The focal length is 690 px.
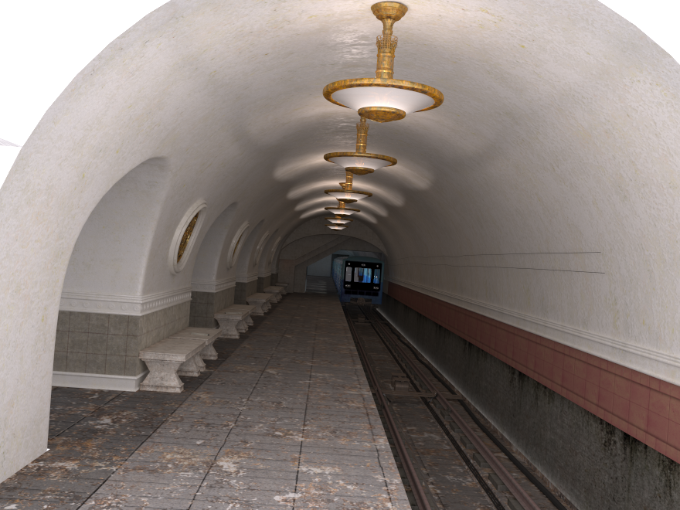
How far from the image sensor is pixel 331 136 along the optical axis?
1168 centimetres

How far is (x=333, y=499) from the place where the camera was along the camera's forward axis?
17.6 feet

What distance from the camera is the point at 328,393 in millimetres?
9570

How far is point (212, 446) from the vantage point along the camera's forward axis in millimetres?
6591

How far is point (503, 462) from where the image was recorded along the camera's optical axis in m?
10.4

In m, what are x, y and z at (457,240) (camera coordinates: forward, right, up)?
(15.45, 2.64, 0.32)

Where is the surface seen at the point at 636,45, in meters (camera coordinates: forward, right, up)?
(4.76, 2.05, 1.45)

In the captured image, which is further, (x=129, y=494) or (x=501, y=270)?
(x=501, y=270)

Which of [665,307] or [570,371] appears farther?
[570,371]

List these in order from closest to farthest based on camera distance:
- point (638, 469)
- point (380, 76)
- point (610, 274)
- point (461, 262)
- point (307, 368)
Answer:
point (380, 76) < point (638, 469) < point (610, 274) < point (307, 368) < point (461, 262)

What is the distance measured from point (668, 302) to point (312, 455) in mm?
3615

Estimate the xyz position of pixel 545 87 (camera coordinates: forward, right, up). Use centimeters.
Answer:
(633, 190, 154)

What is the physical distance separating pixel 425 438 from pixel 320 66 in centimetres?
722

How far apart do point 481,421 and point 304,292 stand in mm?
23224

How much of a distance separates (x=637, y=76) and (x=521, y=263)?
6.06 metres

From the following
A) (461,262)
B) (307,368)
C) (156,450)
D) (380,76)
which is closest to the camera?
(380,76)

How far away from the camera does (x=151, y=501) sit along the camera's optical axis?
5043 mm

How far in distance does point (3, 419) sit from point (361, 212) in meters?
23.6

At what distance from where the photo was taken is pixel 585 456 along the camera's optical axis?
8.41 meters

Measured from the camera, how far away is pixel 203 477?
566cm

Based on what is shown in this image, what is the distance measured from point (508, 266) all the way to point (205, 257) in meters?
6.55

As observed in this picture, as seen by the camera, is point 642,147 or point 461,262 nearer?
point 642,147

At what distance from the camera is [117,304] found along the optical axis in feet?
28.9
